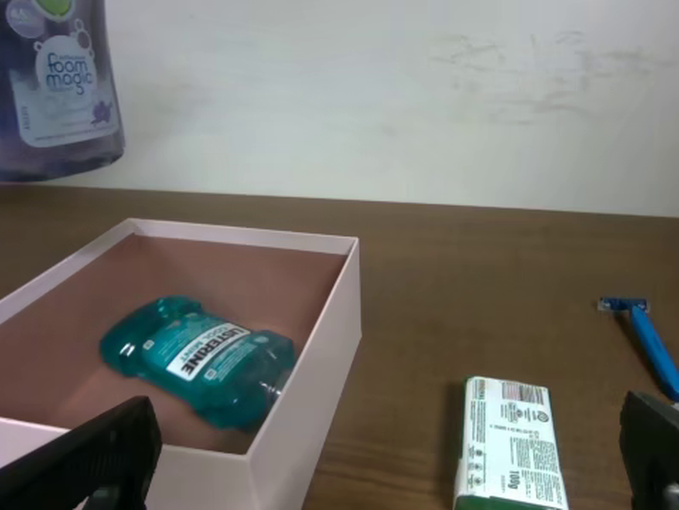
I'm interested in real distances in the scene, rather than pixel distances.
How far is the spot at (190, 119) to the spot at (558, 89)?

0.477m

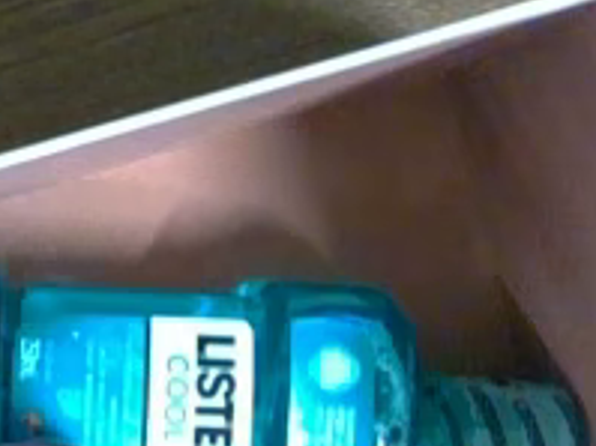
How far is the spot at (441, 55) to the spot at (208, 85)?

0.067m

